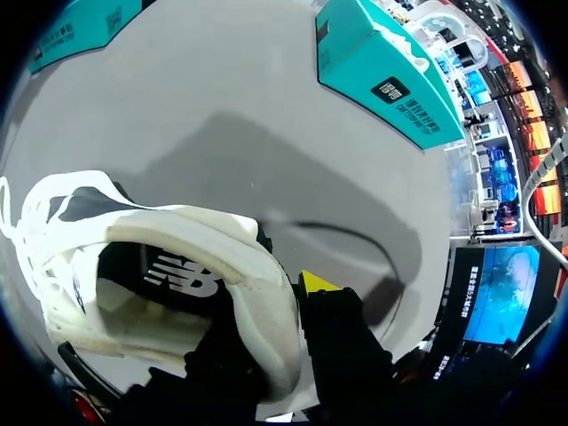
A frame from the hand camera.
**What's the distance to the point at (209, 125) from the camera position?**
189 mm

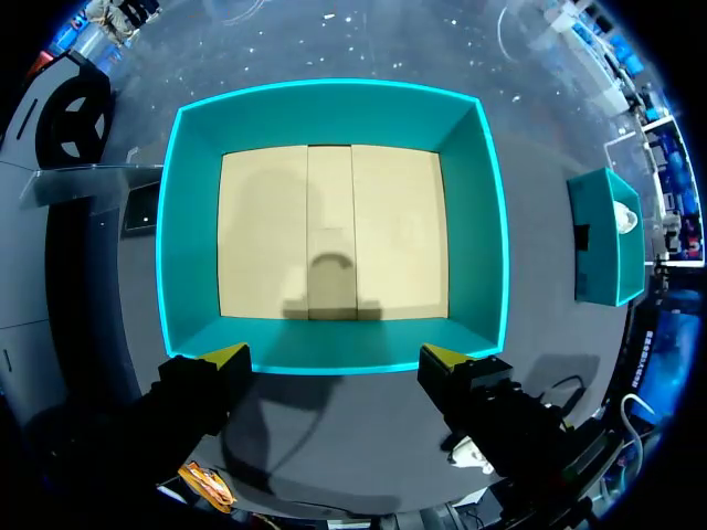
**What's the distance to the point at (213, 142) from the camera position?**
280 mm

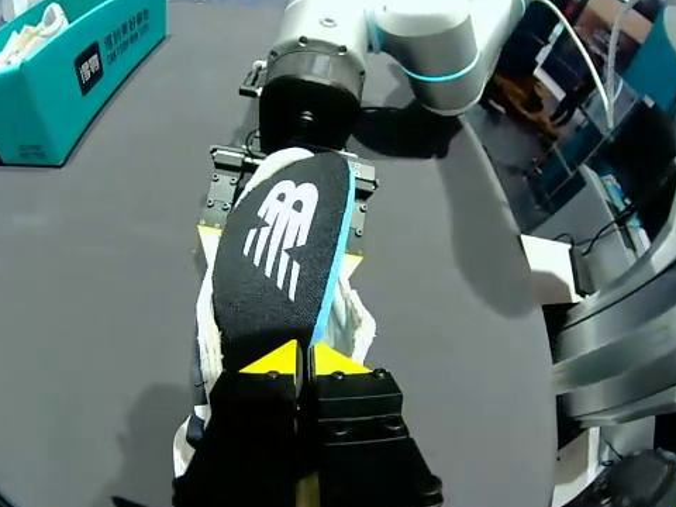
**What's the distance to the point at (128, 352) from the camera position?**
181 mm

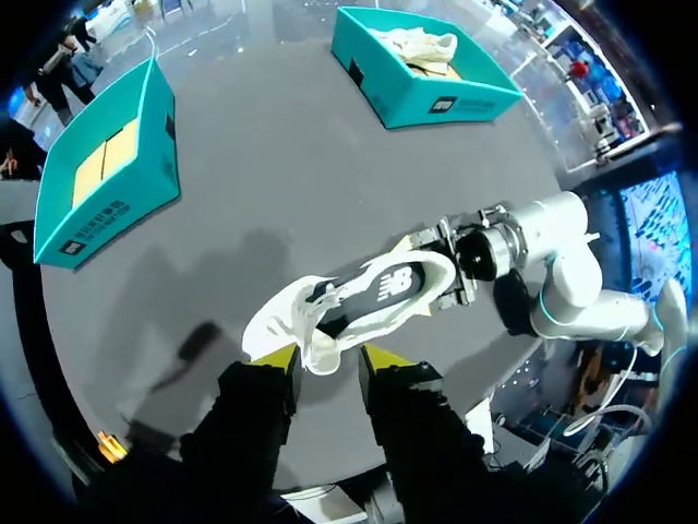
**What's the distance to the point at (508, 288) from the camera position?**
401 mm

